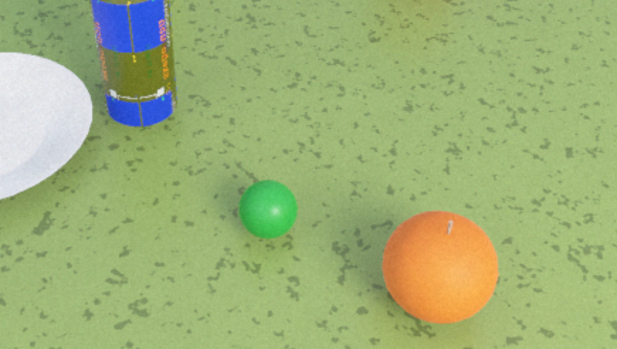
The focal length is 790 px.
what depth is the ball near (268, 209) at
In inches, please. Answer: Estimated at 21.8 inches.
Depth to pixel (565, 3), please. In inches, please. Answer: The camera is 32.6 inches from pixel (565, 3).
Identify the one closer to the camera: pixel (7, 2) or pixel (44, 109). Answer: Pixel (44, 109), I think.
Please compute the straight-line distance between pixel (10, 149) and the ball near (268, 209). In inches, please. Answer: Roughly 9.1 inches.
